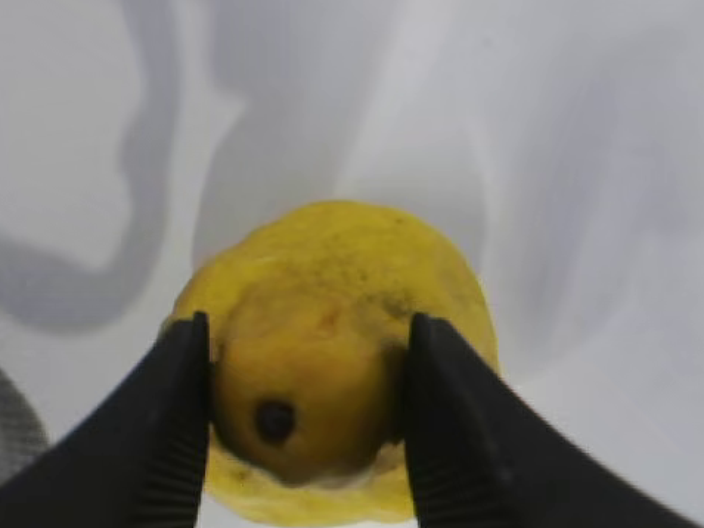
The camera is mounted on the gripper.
camera-to-spot at pixel (653,370) distance:
8 inches
the spot at pixel (223,137) ↔ the spot at pixel (318,441) distance:
4 inches
distance from camera to the spot at pixel (96,338):
8 inches
depth reading for the spot at pixel (223,137):
8 inches
measured depth of the spot at pixel (318,441):
4 inches
the spot at pixel (136,487) camera range:
3 inches
depth at the spot at pixel (607,136):
8 inches
